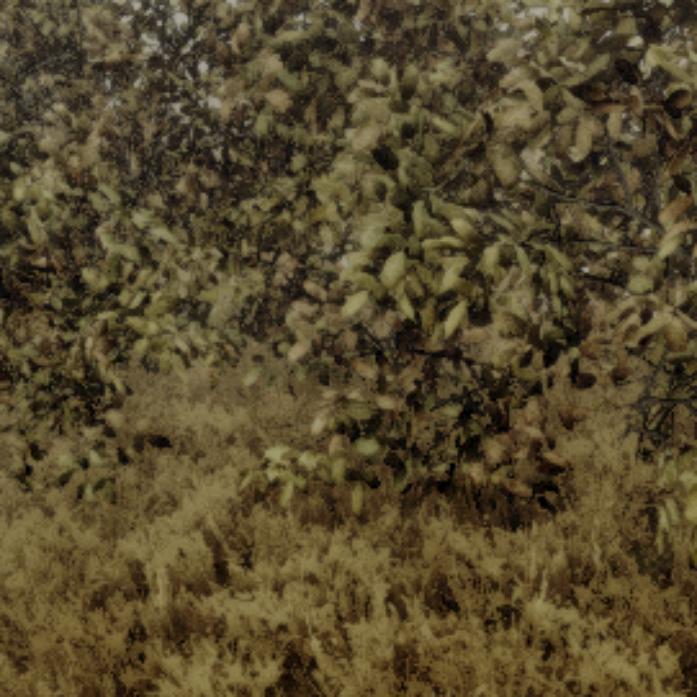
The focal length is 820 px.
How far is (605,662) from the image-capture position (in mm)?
3276

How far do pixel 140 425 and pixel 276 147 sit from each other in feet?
5.77

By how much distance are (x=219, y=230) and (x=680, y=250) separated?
2.47 meters

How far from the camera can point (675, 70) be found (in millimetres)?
3213

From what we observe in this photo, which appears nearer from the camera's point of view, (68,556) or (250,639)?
(250,639)

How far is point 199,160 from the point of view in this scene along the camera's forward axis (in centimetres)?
446

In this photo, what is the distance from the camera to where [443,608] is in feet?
13.8

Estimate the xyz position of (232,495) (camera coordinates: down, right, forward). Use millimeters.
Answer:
(953, -734, 5161)

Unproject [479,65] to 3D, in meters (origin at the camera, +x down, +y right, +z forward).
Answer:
(-1.38, 0.65, 4.26)

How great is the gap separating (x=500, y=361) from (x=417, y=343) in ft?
2.83

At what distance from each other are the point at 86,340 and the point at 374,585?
182 cm

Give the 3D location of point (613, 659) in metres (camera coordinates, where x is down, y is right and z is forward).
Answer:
(1.23, 1.04, 3.11)

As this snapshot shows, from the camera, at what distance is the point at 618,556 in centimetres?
423

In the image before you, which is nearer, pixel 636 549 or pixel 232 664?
pixel 232 664

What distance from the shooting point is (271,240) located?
508 centimetres

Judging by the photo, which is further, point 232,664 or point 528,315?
point 528,315

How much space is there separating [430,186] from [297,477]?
6.74 feet

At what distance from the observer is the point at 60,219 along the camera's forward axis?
16.6 feet

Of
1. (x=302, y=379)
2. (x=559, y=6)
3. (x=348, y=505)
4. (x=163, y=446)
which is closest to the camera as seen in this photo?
(x=559, y=6)

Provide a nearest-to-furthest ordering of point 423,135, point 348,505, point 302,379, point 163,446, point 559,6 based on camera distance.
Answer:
point 559,6, point 423,135, point 163,446, point 348,505, point 302,379

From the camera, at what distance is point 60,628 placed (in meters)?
3.57

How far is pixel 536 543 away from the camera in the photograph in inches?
163

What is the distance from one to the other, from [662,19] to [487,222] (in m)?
1.85
